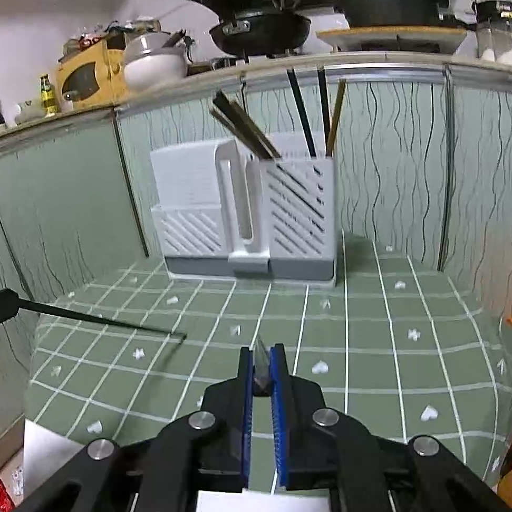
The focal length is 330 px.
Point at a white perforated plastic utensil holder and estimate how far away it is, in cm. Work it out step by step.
Position in the image: (300, 217)
Edge pixels: (263, 211), (335, 208)
Size in the image = √((335 − 263)² + (211 − 208)²) = 72 px
Actual size ≈ 8.2 cm
Distance = focal length × actual size ÷ size in the image = 330 × 8.2 ÷ 72 = 37.6 cm
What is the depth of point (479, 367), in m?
0.250
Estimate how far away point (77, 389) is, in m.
0.291
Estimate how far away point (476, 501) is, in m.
0.045
